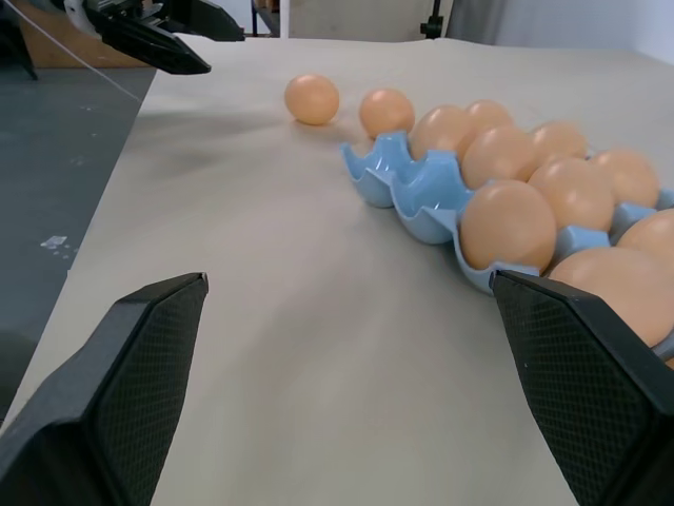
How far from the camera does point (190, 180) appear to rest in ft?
0.899

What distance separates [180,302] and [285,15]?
38.20 inches

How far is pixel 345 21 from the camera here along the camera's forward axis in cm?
95.4

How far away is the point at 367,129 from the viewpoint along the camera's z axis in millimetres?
341

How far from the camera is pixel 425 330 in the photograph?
185mm

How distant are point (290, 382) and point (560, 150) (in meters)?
0.222

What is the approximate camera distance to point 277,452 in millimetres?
136

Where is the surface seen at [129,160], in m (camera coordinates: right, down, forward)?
(-0.143, -0.064, 0.290)

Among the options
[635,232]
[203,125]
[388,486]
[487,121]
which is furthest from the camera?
[203,125]

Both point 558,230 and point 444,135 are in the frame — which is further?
point 444,135

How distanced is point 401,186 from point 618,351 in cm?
18.0

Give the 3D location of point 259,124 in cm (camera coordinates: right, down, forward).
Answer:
(-6.2, -10.9, 35.6)

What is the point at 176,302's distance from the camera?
8.1 cm

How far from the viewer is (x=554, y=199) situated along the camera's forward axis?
0.206m

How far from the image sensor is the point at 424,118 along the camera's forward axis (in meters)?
0.281

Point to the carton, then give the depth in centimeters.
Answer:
(405, 190), 24.0 centimeters

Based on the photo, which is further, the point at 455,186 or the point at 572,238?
the point at 455,186

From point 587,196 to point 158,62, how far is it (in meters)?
0.302
